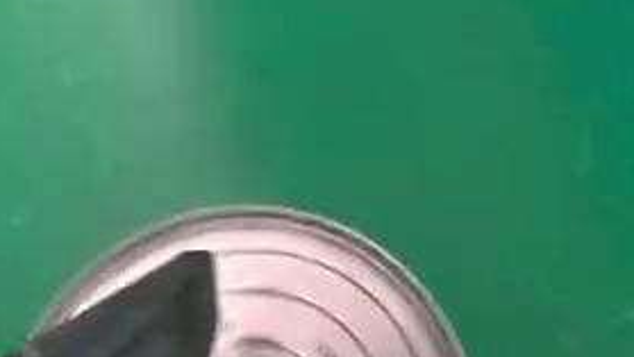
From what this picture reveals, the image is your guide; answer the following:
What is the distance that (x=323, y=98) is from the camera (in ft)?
0.631

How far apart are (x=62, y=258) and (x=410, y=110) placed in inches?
3.60

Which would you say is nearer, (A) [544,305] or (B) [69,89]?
(A) [544,305]

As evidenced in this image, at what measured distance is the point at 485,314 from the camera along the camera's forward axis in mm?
172

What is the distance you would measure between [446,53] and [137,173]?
86 mm

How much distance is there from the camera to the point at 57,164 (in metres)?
0.186

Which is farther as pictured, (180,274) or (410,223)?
(410,223)

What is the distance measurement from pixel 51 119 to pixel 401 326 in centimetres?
10.1

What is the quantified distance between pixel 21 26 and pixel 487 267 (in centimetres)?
13.6

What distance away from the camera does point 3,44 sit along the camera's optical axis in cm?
19.9

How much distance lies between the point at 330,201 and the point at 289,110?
0.027 meters

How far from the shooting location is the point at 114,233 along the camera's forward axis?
18.0 cm

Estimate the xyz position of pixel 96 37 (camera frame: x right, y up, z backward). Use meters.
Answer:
(-0.057, 0.037, -0.199)

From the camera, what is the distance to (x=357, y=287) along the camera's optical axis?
174mm

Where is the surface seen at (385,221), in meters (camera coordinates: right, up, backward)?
(0.017, -0.010, -0.180)

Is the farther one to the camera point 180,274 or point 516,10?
point 516,10

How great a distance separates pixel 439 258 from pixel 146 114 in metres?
0.082

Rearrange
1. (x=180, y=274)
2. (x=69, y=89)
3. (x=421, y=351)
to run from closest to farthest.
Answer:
(x=180, y=274)
(x=421, y=351)
(x=69, y=89)

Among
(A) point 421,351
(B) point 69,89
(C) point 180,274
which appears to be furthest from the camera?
(B) point 69,89

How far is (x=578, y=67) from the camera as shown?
0.195 meters

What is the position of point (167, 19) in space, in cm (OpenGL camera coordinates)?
(-4.0, 4.3, -20.1)

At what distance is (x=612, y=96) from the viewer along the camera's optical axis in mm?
192

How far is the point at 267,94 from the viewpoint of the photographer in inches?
7.60
